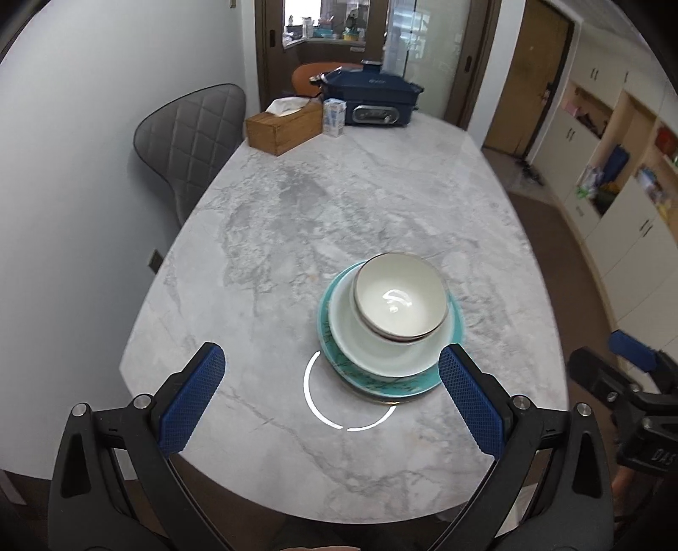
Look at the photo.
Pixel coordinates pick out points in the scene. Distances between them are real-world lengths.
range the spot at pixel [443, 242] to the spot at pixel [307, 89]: 1.02m
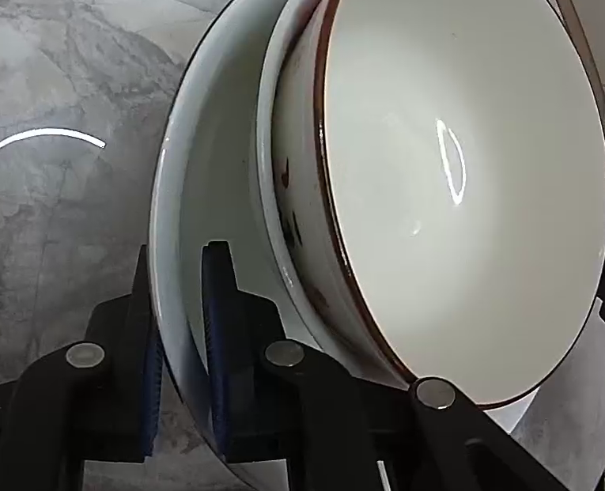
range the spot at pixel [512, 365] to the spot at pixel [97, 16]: 0.16m
